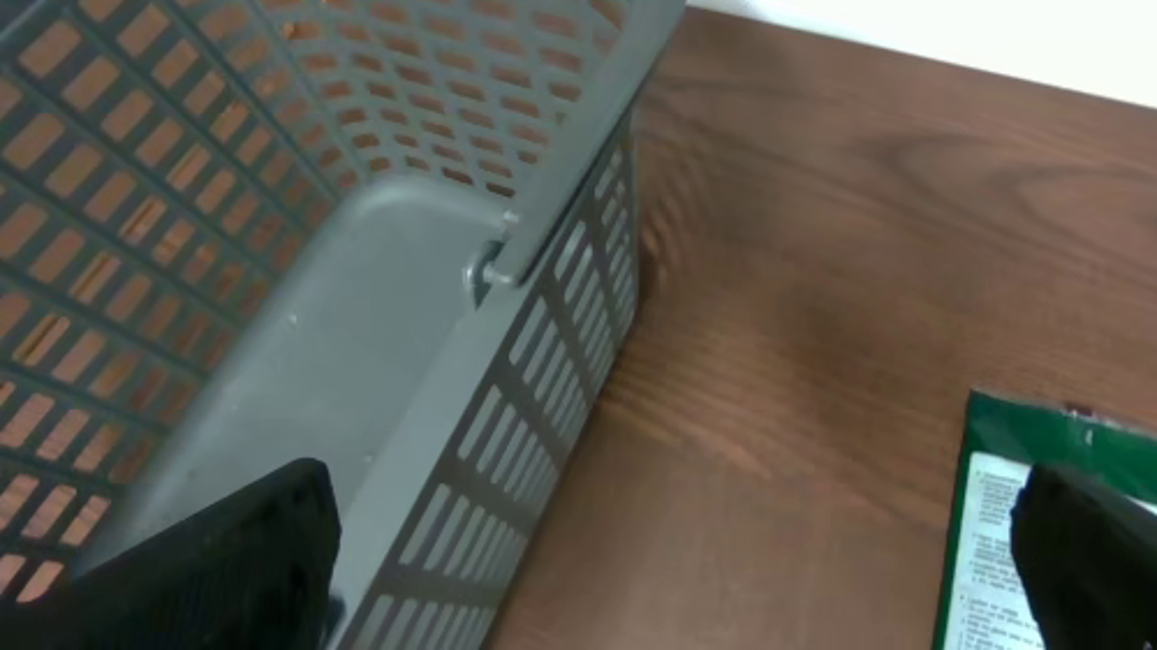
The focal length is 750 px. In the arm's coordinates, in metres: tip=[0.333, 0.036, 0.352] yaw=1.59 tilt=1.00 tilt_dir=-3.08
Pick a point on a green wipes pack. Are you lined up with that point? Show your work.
Green wipes pack: pixel (1019, 433)
Spot straight below the gripper: (704, 643)
Error right in the image ~ 0.187 m
Error up in the image ~ 0.110 m
Image right, in the arm's axes = (cos(yaw), sin(yaw)) = (cos(1.59), sin(1.59)) = (-0.019, 1.000)
Image up, in the arm's axes = (-sin(yaw), cos(yaw)) = (-1.000, -0.019)
Move = error right * image right + error up * image up = 0.187 * (-0.019, 1.000) + 0.110 * (-1.000, -0.019) = (-0.114, 0.185) m
New position = tip + move = (0.333, 0.036) + (-0.114, 0.185) = (0.219, 0.221) m
Distance to move = sqrt((-0.114)**2 + 0.185**2) = 0.217 m
Lined up (within 0.02 m)? 0.217 >= 0.02, so no
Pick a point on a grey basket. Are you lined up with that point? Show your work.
Grey basket: pixel (299, 35)
Spot straight below the gripper: (704, 643)
Error right in the image ~ -0.233 m
Error up in the image ~ 0.307 m
Image right, in the arm's axes = (cos(yaw), sin(yaw)) = (cos(1.59), sin(1.59)) = (-0.019, 1.000)
Image up, in the arm's axes = (-sin(yaw), cos(yaw)) = (-1.000, -0.019)
Move = error right * image right + error up * image up = -0.233 * (-0.019, 1.000) + 0.307 * (-1.000, -0.019) = (-0.303, -0.239) m
New position = tip + move = (0.333, 0.036) + (-0.303, -0.239) = (0.030, -0.203) m
Distance to move = sqrt((-0.303)**2 + (-0.239)**2) = 0.386 m
Lined up (within 0.02 m)? 0.386 >= 0.02, so no
